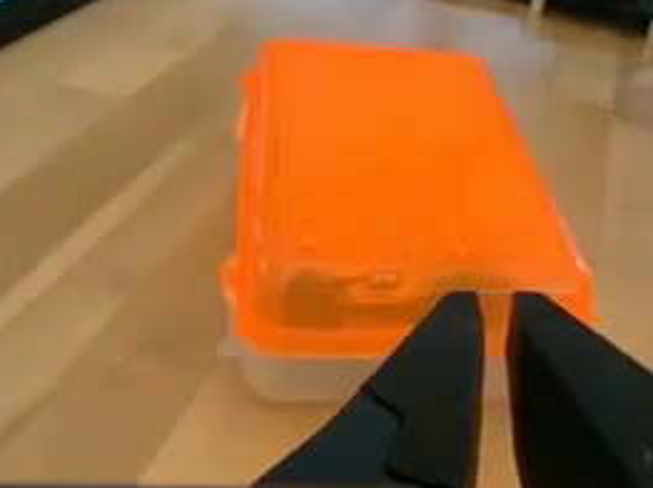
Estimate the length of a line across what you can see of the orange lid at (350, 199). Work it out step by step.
Physical span ≈ 12.6 cm
Edges: (240, 199), (549, 199)
Span in pixels = 549 - 240 = 309 px
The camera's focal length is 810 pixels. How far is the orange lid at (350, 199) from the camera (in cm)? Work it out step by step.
Distance from the camera = focal length * physical span / span in pixels = 810 * 12.6 / 309 = 33.0 cm
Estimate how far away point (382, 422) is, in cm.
6.9
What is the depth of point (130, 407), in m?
0.284
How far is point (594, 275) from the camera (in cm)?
39.4
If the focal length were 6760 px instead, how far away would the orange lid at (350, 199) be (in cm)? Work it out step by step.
Distance from the camera = focal length * physical span / span in pixels = 6760 * 12.6 / 309 = 275.7 cm
